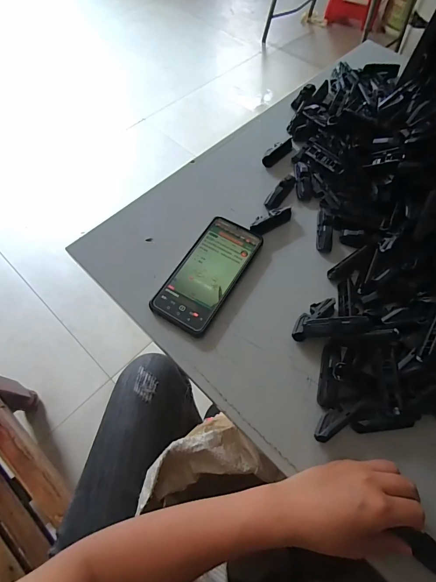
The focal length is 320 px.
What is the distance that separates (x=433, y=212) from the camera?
1.403 feet

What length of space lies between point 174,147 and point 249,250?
3.567ft

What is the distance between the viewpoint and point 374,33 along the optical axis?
1.941 metres

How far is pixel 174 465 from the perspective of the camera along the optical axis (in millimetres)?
426

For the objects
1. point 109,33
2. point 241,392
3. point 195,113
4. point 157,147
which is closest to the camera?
point 241,392

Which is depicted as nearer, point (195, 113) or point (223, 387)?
point (223, 387)

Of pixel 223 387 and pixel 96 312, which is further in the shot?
pixel 96 312

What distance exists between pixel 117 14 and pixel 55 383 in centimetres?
212.0

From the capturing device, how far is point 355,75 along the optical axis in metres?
0.623

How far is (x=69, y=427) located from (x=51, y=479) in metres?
0.360

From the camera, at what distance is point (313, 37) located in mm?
1807

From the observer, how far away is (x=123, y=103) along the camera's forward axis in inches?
57.81

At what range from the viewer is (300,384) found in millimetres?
375

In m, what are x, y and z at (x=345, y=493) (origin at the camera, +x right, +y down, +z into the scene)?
(0.113, 0.179, 0.282)

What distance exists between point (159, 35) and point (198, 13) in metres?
0.345

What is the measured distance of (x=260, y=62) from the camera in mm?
1756

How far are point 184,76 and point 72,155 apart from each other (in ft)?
2.663

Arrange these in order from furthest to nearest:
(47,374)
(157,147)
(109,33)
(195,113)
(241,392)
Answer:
(109,33)
(195,113)
(157,147)
(47,374)
(241,392)

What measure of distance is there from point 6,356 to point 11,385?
23.9cm

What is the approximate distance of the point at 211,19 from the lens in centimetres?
192.2

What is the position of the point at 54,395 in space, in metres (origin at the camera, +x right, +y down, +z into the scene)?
(-0.470, 0.302, 0.924)

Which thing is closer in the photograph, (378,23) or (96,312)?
(96,312)

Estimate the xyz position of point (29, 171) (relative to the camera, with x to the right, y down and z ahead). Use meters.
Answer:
(-0.724, -0.459, 1.231)
